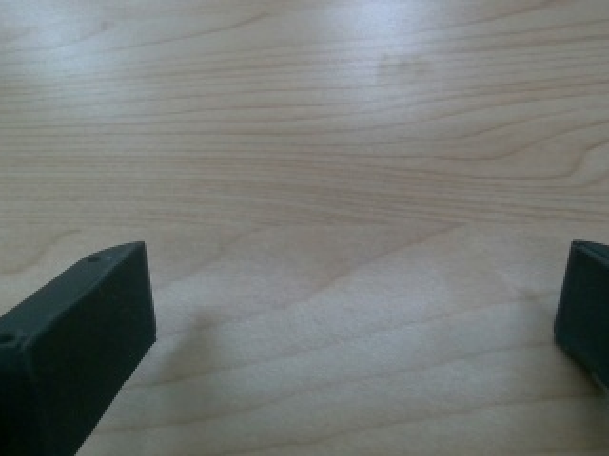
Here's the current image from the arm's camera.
the spot at pixel (562, 418) depth value:
8.6 centimeters
farthest of the spot at pixel (195, 103) and the spot at pixel (33, 42):
the spot at pixel (33, 42)
point-to-point distance the spot at pixel (297, 25)–the spot at pixel (33, 42):
10.8 centimeters
